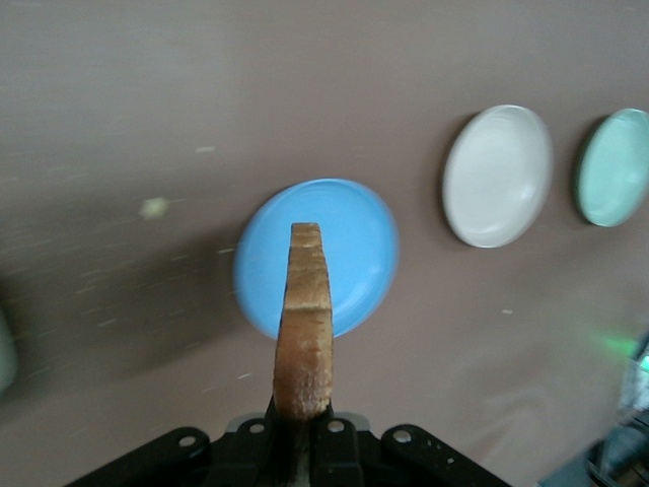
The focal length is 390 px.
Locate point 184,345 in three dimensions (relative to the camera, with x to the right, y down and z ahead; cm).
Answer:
(-15.9, 10.8, 43.4)

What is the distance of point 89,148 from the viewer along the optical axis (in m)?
0.345

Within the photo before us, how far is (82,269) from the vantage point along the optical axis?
36.8 cm

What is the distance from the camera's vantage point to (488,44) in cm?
50.7

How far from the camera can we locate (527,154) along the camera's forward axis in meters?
0.584

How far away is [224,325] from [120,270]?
0.127 metres

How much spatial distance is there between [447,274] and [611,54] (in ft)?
1.444

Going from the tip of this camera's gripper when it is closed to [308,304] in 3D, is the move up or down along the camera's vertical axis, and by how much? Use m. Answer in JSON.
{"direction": "up", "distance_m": 0.042}

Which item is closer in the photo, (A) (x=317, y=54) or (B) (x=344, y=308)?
(A) (x=317, y=54)

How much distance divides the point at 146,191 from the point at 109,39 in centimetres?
13.1

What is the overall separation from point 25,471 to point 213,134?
38.7cm

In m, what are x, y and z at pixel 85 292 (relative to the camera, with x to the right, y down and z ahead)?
(-0.232, 0.043, 0.374)

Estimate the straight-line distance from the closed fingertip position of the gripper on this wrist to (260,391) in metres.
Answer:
0.359

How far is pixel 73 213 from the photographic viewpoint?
1.157ft

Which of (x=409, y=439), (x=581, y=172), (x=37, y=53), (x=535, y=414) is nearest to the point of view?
(x=409, y=439)

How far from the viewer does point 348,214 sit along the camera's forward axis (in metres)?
0.474

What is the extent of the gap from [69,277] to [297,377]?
0.340 meters

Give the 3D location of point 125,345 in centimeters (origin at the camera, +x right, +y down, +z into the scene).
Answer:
(-21.0, 10.1, 40.5)

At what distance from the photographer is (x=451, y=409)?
26.79 inches

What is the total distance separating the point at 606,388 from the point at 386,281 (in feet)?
2.565

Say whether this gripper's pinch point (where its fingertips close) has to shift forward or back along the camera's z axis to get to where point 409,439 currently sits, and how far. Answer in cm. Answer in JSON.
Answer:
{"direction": "back", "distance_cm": 5.6}

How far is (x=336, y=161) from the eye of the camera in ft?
1.499

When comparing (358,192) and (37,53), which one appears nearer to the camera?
(37,53)

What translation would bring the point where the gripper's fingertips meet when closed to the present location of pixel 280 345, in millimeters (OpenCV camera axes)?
(-5, -32, -41)

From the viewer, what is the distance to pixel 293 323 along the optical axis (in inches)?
5.12

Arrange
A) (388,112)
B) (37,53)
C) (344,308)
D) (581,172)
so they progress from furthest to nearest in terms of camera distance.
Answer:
1. (581,172)
2. (344,308)
3. (388,112)
4. (37,53)
